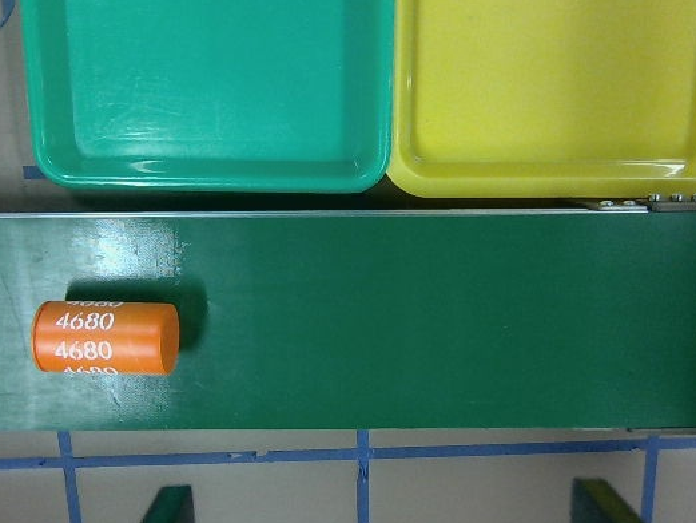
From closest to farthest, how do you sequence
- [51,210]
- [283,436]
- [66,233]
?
[66,233] < [51,210] < [283,436]

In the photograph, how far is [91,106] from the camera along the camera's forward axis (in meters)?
0.45

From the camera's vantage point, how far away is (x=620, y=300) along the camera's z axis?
1.369 feet

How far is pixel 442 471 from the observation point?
1.683 feet

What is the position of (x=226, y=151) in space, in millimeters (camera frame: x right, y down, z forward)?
(-89, -80, 455)

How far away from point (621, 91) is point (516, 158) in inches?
3.46

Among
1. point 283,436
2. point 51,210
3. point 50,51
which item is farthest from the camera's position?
point 283,436

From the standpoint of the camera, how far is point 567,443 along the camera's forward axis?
0.51 m

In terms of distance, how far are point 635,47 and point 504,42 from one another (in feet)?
0.31

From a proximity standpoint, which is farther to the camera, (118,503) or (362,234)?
(118,503)

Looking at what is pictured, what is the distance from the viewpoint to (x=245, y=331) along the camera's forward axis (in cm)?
41.9

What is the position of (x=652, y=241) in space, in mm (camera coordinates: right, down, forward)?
(198, -13, 410)

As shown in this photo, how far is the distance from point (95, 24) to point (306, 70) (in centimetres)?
15.3

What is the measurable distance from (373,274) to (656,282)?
0.19m

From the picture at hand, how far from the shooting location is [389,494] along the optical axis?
20.33 inches

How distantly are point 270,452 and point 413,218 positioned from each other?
0.24 metres

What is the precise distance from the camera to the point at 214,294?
414 mm

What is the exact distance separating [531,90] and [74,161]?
0.34m

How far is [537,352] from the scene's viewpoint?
1.389 ft

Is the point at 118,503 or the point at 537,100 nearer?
the point at 537,100

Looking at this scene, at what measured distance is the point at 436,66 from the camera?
449 millimetres

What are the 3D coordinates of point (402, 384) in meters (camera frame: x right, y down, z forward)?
(0.038, 0.084, 0.426)
